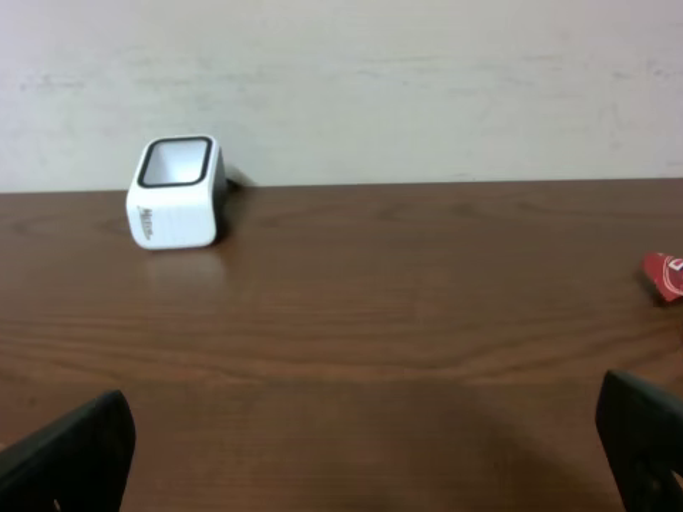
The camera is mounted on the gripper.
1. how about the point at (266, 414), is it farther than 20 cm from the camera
yes
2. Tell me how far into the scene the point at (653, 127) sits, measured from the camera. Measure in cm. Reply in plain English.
From the viewpoint of this photo, the point at (653, 127) is 55.1 cm away.
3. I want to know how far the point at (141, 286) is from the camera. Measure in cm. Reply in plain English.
The camera's distance to the point at (141, 286) comes out to 44.0 cm.
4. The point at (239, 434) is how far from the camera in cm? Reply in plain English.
The z-distance from the camera to the point at (239, 434) is 29.1 cm.
